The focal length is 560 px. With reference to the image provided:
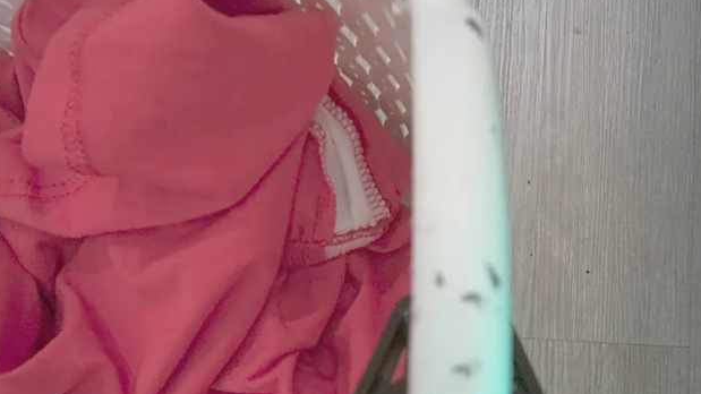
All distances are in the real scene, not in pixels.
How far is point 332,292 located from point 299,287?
0.011m

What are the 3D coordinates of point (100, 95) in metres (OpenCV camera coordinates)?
(-0.057, -0.023, 0.141)

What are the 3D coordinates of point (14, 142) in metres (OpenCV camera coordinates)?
(-0.096, -0.016, 0.180)

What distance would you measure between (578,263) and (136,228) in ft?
1.201

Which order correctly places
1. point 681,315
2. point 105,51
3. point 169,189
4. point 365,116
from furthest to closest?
point 681,315
point 365,116
point 169,189
point 105,51

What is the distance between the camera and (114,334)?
184 millimetres

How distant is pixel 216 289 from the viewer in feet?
0.575

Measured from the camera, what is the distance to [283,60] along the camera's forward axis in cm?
15.8

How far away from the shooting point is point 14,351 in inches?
7.35

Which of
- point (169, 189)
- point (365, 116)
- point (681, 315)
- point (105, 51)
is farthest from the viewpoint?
point (681, 315)

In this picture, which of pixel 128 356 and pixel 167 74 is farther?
pixel 128 356

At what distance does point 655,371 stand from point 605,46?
27.4cm

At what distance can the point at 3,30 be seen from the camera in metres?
0.205

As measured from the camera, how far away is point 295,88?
165mm

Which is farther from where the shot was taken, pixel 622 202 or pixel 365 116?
pixel 622 202

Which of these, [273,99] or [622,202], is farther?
[622,202]

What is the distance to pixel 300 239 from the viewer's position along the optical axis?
0.629ft

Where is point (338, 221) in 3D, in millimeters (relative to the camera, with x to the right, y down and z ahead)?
(-4, 8, 192)

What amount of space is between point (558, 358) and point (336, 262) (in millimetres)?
308

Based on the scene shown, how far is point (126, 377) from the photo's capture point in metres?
0.186

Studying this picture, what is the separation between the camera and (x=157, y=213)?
0.545ft

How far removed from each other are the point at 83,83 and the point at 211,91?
0.091 ft

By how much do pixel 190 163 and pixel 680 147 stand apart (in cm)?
41.4
